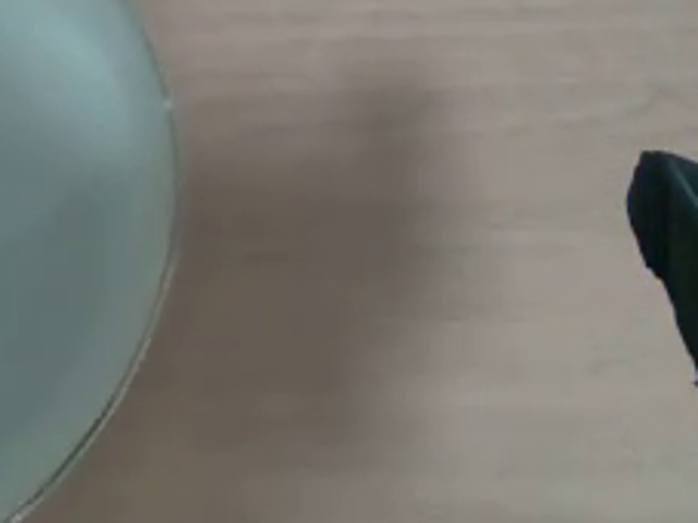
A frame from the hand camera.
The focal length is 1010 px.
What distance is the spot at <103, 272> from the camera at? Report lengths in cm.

18.7

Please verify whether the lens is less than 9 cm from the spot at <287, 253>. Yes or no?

no

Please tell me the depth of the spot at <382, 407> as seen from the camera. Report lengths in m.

0.185

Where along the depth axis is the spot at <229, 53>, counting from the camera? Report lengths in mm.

207

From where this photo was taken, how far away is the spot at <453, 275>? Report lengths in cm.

19.4

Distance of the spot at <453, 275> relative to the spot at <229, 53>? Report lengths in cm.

6.5

